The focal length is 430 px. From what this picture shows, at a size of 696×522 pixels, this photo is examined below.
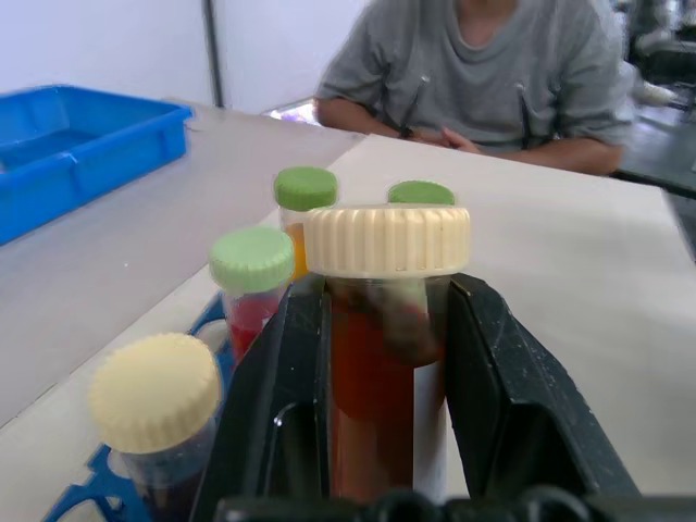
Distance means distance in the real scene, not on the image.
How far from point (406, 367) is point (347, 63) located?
89.5cm

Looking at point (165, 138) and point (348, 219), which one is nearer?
point (348, 219)

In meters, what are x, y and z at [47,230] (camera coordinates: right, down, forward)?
(-0.279, -0.030, 0.396)

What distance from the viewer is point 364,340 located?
8.0cm

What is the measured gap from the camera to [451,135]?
2.591ft

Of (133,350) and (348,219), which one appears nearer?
(348,219)

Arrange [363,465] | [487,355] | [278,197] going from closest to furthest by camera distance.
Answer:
[487,355] < [363,465] < [278,197]

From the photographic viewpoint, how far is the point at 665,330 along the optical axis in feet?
1.022

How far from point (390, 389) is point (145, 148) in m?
0.491

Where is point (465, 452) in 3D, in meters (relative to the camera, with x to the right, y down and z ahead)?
(0.021, 0.033, 0.074)

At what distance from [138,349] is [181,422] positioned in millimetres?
26

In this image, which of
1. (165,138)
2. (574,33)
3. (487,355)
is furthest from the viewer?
(574,33)

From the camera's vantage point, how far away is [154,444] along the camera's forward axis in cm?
11.1

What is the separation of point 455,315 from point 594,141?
0.863m

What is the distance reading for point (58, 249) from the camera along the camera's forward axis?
37.3 cm

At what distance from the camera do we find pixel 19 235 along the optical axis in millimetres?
377

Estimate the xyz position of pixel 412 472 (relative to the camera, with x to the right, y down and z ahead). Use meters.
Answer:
(0.013, 0.042, 0.086)

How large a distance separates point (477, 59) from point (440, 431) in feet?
2.690

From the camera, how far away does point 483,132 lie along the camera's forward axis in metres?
0.833

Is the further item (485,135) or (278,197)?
(485,135)

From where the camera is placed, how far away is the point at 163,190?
472 mm

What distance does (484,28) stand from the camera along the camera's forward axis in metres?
0.751

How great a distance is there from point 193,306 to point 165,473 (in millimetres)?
198
